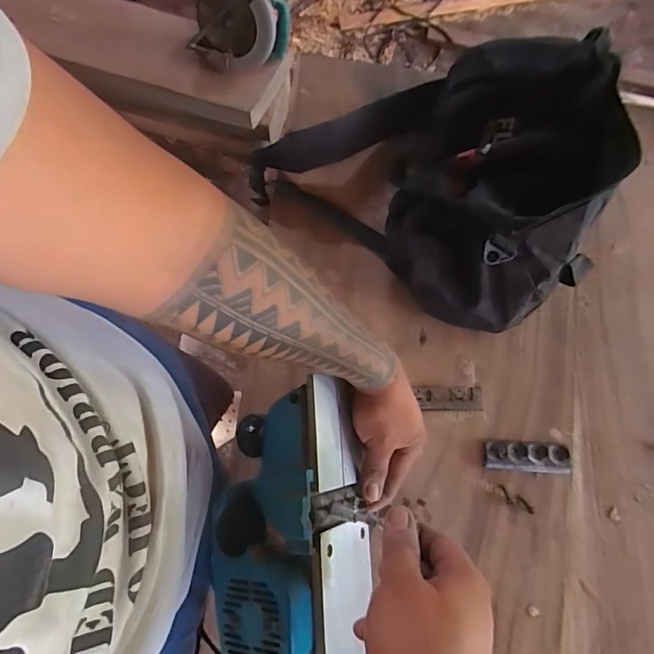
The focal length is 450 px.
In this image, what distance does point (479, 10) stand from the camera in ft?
5.216

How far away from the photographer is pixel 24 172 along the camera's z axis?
0.570ft

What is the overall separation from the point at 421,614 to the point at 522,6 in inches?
78.56

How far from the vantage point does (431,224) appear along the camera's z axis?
1.724 ft

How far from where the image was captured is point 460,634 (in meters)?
0.268

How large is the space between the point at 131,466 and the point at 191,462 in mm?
189

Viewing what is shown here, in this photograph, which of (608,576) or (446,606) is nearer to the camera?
(446,606)

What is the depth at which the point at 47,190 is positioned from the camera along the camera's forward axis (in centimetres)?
18.1

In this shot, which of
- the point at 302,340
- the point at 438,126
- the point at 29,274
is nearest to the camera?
the point at 29,274

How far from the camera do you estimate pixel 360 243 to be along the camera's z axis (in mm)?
606

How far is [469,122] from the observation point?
0.582 meters

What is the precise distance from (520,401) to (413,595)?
35.1 cm

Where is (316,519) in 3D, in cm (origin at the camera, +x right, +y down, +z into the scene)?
(-0.9, 16.8, 39.0)

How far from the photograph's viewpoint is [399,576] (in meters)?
0.293

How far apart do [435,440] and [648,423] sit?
275 mm

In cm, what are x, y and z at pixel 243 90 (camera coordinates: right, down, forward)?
(-21.2, -60.1, 114.2)

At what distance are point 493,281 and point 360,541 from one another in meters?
0.317

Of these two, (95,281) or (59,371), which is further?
(59,371)

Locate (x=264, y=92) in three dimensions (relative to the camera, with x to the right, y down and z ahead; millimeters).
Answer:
(-162, -602, 1153)

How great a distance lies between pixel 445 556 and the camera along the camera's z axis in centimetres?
32.6

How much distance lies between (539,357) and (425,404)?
161 mm

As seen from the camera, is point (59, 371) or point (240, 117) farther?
point (240, 117)

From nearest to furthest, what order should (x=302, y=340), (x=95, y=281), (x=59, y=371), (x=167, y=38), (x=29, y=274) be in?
(x=29, y=274)
(x=95, y=281)
(x=59, y=371)
(x=302, y=340)
(x=167, y=38)
